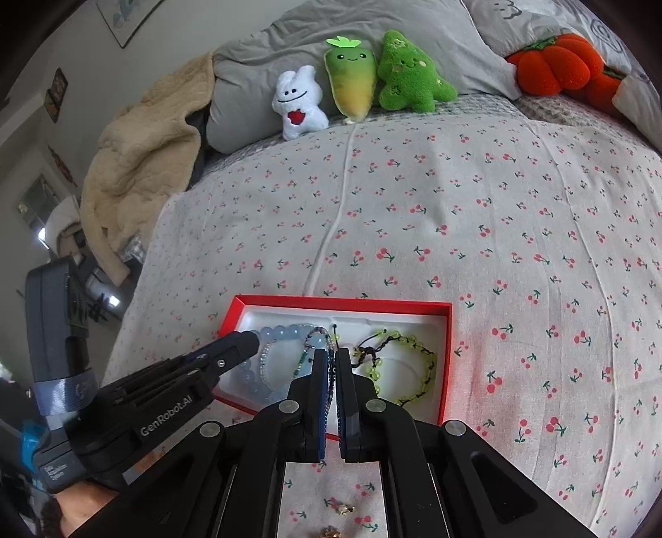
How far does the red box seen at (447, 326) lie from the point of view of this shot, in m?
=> 0.146
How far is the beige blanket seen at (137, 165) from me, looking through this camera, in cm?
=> 62.7
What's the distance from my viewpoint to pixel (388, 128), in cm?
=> 32.1
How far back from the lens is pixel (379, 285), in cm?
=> 22.8
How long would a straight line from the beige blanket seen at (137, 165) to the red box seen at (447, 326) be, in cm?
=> 101.9
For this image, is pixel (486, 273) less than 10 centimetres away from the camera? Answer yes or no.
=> no
